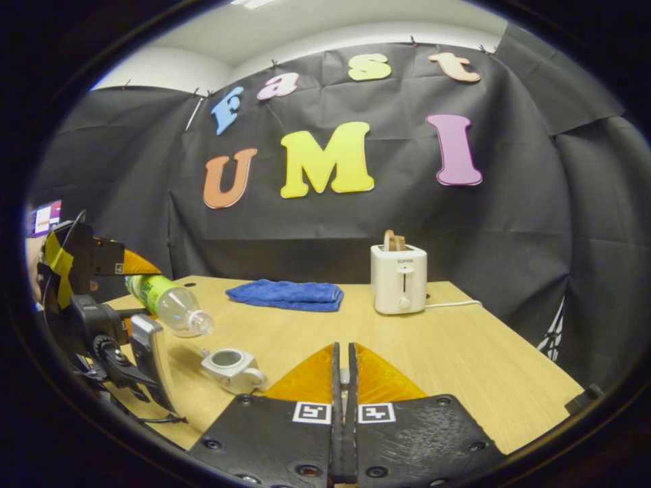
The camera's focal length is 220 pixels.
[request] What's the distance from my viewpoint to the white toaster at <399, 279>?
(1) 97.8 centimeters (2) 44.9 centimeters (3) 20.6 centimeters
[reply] (2)
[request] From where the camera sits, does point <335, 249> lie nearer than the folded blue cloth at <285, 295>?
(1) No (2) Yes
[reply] (1)
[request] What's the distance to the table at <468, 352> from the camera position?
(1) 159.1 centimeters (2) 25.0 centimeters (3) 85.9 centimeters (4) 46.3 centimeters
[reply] (2)
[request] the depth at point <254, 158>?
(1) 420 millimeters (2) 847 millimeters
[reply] (2)
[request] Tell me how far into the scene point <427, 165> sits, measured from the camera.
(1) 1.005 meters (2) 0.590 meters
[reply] (2)
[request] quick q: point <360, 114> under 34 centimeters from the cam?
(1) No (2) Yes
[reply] (1)
